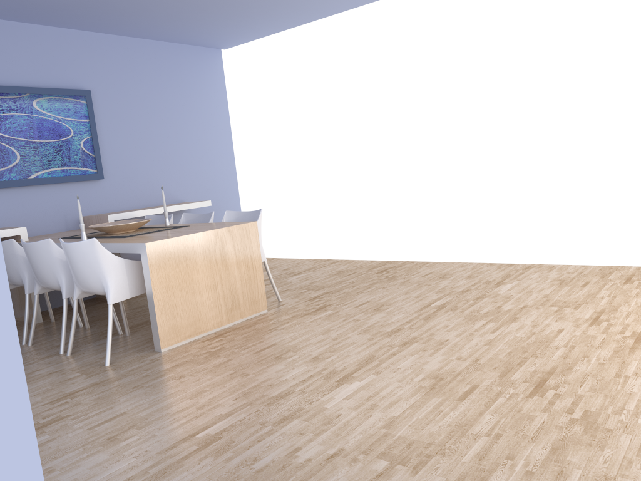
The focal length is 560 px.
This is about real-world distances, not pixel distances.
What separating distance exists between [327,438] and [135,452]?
788mm

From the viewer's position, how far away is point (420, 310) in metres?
3.94

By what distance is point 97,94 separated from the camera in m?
5.75

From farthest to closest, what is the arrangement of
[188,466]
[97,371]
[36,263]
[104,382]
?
[36,263]
[97,371]
[104,382]
[188,466]

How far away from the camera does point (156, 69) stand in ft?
20.7

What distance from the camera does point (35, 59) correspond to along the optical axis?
5261 mm

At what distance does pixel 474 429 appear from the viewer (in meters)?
2.17

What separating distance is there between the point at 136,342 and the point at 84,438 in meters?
1.47

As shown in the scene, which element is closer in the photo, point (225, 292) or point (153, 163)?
point (225, 292)

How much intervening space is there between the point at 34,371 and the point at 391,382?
229cm

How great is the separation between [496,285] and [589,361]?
172 cm

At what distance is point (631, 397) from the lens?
7.52ft

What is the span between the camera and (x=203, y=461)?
2.14 metres

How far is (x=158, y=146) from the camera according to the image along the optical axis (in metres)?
6.33

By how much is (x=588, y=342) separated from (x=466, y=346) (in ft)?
2.09

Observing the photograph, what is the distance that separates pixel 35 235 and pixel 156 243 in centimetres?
236

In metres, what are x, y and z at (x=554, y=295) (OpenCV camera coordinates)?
(1.66, 0.39, 3.94)

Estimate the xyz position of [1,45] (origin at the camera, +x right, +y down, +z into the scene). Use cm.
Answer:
(-289, -176, 502)

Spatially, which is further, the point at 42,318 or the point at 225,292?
the point at 42,318

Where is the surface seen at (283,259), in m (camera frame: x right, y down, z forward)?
(-0.46, 0.24, 6.90)

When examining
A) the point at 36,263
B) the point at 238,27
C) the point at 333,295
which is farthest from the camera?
the point at 238,27

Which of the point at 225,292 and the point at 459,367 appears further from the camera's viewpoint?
the point at 225,292

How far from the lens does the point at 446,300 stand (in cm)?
412
